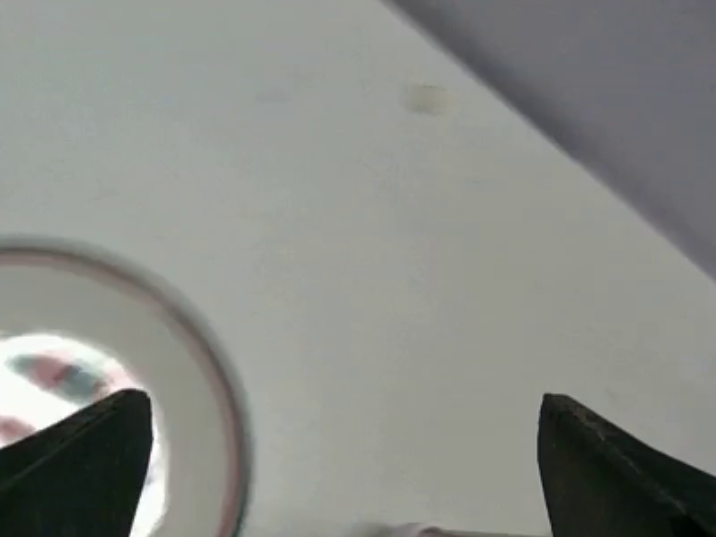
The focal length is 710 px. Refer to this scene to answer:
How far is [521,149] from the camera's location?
527 millimetres

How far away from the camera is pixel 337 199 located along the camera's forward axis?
42.7 centimetres

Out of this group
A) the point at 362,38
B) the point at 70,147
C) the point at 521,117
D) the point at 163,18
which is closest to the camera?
the point at 70,147

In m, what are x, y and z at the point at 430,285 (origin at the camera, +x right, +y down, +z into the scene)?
(0.046, 0.011, 0.450)

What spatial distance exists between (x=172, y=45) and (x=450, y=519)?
31.6cm

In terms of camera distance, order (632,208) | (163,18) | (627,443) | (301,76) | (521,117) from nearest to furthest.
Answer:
1. (627,443)
2. (163,18)
3. (301,76)
4. (521,117)
5. (632,208)

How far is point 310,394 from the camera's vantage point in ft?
1.264

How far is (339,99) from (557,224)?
0.640 ft

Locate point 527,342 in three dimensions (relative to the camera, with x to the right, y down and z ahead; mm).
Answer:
(118, 52, 484)

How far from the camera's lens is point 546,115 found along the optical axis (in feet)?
1.825

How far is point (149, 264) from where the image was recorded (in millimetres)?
353

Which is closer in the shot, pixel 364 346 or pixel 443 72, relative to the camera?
pixel 364 346

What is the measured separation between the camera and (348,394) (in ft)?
1.307

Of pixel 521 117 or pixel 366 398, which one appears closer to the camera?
pixel 366 398

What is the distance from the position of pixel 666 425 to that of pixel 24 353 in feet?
1.534

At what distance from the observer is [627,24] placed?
49.2 centimetres

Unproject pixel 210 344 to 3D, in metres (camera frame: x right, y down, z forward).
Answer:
(-0.074, 0.038, 0.351)

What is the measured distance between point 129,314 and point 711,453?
0.486 m

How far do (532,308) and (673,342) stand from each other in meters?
0.164

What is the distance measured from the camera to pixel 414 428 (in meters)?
0.416

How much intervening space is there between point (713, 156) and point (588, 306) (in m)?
0.157

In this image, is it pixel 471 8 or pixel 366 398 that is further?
pixel 471 8

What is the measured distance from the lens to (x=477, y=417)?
1.458 feet
